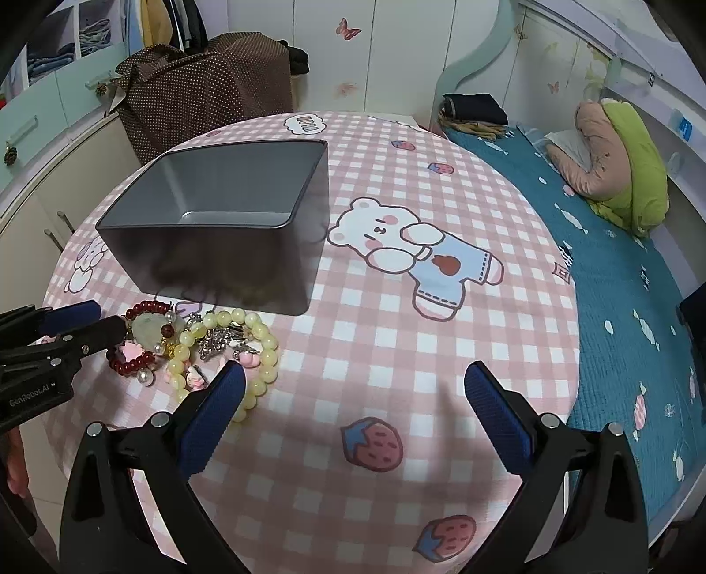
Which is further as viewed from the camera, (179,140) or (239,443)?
(179,140)

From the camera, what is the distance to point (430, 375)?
140 mm

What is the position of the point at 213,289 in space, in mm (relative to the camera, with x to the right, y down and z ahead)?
(-84, 1, 150)

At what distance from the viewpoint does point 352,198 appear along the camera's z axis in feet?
0.77

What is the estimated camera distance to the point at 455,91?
1.11 m

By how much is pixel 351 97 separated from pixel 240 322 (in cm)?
149.7

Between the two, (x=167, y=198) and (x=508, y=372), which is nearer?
(x=508, y=372)

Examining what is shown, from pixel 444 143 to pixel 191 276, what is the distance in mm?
350

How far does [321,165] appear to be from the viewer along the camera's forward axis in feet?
0.49

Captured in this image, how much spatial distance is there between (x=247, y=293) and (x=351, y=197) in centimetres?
13.4

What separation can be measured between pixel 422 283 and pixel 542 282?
107 mm

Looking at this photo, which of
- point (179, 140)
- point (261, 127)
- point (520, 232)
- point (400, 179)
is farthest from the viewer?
point (179, 140)

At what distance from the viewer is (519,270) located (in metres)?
0.19

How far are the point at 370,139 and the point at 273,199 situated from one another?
0.19 meters

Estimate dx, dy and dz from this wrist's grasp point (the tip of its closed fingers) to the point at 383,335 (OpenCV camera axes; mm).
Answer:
(16, -9, 26)

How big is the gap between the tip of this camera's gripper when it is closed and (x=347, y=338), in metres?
0.03

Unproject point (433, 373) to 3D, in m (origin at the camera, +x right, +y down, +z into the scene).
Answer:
(0.044, 0.047, 0.141)

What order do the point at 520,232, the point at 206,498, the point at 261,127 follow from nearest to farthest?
the point at 206,498, the point at 520,232, the point at 261,127

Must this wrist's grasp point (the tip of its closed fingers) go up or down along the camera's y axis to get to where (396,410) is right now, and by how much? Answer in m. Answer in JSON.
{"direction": "down", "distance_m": 0.026}

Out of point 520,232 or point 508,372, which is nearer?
point 508,372

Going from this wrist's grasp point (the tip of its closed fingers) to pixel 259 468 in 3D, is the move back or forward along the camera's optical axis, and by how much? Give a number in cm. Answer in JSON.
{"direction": "back", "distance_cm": 2.3}

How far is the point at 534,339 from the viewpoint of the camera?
0.497ft

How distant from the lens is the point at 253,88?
0.66m

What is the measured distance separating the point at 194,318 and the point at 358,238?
13.0 centimetres

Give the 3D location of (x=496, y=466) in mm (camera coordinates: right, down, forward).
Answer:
(76, 94, 106)

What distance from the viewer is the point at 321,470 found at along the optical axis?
0.356 ft

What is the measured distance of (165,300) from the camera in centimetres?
16.5
